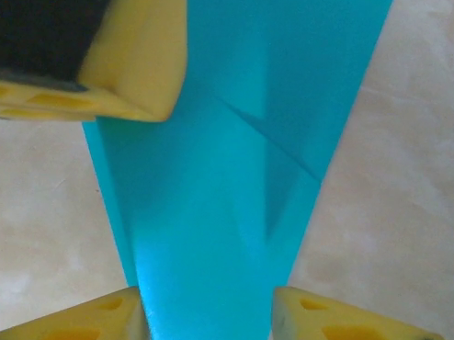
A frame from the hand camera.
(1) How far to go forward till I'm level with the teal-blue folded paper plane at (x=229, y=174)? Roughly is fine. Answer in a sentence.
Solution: Counting only the direction the gripper points, the teal-blue folded paper plane at (x=229, y=174) is ahead of the jaw tips by 3 centimetres.
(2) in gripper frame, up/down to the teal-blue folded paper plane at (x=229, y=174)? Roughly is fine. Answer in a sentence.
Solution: Viewed through the wrist-mounted camera, the teal-blue folded paper plane at (x=229, y=174) is displaced vertically from the gripper's boresight by 2 centimetres up.
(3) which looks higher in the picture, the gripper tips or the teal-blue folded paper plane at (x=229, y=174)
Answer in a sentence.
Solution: In the picture, the teal-blue folded paper plane at (x=229, y=174) appears higher than the gripper tips.
